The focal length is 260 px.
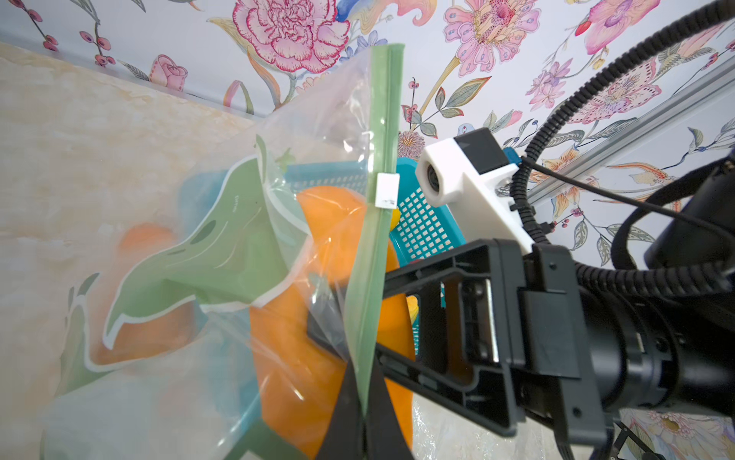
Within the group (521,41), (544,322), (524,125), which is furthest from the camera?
(524,125)

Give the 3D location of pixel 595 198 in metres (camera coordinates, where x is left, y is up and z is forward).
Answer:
(-0.597, 0.061, 0.662)

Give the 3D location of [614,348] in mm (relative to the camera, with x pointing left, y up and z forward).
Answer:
(-112, -52, 115)

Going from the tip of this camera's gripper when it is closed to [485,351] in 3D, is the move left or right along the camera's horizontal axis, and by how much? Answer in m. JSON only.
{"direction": "right", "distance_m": 0.049}

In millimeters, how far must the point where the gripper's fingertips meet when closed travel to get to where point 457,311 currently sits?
48

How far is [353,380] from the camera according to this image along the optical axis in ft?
0.25

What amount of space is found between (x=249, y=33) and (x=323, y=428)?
1.510ft

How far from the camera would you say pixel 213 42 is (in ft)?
1.25

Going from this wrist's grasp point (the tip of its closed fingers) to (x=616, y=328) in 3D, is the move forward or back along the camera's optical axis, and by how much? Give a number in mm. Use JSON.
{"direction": "forward", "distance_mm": 23}

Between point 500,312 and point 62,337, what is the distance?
365 millimetres

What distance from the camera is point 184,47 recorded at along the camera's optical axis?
1.252 ft

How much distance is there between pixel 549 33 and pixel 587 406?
52.8 centimetres

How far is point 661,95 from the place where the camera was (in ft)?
1.78

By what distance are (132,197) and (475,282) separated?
15.42 inches

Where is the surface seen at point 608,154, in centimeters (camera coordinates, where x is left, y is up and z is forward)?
(-61.1, 16.2, 64.1)

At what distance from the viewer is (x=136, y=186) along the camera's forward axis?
1.057 feet

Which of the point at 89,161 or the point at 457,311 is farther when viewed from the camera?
the point at 89,161

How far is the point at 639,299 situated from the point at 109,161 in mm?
503

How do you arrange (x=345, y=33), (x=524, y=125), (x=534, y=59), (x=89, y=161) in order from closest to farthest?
1. (x=89, y=161)
2. (x=345, y=33)
3. (x=534, y=59)
4. (x=524, y=125)

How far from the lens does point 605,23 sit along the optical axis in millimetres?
413

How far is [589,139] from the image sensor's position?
0.63m

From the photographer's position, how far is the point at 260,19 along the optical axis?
362mm

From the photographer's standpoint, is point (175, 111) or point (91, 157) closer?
point (91, 157)

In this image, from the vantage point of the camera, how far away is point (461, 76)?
0.46 metres

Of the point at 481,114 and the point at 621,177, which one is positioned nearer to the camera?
the point at 481,114

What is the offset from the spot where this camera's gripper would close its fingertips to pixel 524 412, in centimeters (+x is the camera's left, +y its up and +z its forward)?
(-6.6, -2.2, 1.1)

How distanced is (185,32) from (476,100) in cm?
49.6
